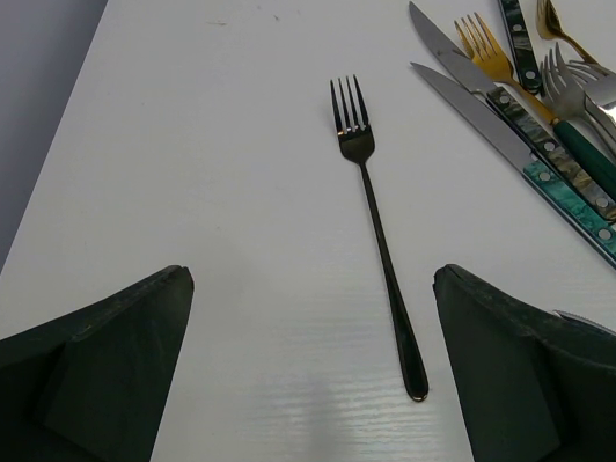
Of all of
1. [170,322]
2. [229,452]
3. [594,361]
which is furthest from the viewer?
[229,452]

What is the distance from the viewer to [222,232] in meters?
0.296

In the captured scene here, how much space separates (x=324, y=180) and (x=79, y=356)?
22.5 cm

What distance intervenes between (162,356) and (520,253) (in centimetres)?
19.8

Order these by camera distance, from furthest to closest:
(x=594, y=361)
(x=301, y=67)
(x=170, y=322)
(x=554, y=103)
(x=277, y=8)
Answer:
(x=277, y=8)
(x=301, y=67)
(x=554, y=103)
(x=170, y=322)
(x=594, y=361)

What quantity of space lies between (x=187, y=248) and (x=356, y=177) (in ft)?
0.389

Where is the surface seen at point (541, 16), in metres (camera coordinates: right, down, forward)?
(0.171, -0.157, 0.319)

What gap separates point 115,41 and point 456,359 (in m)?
0.427

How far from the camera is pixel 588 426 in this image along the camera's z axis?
6.1 cm

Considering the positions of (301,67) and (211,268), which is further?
(301,67)

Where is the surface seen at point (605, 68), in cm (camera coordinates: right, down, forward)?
(18.7, -10.2, 27.3)

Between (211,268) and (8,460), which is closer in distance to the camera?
(8,460)

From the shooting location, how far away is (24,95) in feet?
1.258

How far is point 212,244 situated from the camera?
29.3cm

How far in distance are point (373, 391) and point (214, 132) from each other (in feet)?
0.710

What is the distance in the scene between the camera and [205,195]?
1.030 feet

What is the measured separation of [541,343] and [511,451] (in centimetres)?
2.6

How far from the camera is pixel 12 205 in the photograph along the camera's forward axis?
0.364 meters

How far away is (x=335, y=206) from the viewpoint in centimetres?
28.6

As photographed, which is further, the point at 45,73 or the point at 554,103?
the point at 45,73

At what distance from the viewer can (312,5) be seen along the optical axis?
1.278ft

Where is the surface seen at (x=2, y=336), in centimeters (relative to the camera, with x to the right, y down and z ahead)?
(-19.3, 6.7, 29.4)

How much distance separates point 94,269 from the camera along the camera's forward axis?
0.304 m
